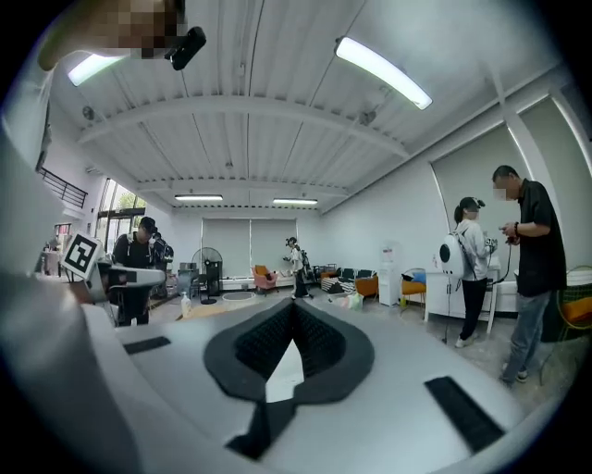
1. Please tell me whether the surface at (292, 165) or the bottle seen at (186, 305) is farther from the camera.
the surface at (292, 165)
